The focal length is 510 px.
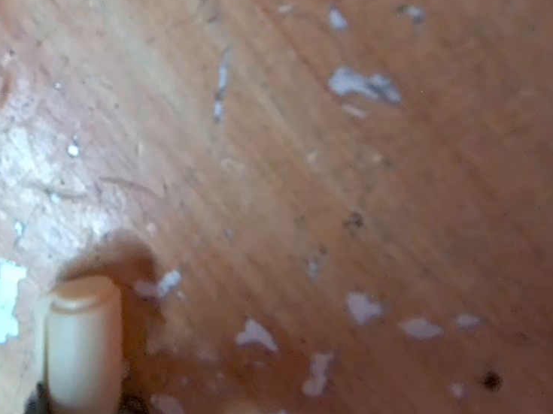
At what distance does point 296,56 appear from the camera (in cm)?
7.6

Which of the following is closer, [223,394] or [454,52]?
[454,52]

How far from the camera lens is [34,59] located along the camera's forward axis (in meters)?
0.074

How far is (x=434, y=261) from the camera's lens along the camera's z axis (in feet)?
0.288

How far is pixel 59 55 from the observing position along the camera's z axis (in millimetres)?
74

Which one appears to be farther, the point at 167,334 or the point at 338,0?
the point at 167,334

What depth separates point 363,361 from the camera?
0.095 metres

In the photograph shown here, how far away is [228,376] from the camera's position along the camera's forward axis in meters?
0.097

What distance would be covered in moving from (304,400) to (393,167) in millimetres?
41

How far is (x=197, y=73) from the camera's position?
76 millimetres

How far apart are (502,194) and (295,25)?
0.114 feet

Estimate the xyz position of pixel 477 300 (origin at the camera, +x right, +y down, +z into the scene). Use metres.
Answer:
(0.026, 0.012, 0.090)

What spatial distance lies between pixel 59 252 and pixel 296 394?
47 millimetres

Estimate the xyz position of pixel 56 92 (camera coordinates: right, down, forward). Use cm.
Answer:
(-3.5, -1.7, 7.6)

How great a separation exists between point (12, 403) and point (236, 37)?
0.277 ft

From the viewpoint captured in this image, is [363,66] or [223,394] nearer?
[363,66]

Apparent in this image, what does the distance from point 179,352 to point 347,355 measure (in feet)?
0.090

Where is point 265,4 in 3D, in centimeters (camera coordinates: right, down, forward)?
(-0.1, -2.7, 7.3)

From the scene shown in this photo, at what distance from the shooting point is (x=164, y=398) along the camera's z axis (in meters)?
0.099

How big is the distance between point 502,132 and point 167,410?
69mm

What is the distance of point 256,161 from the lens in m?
0.082
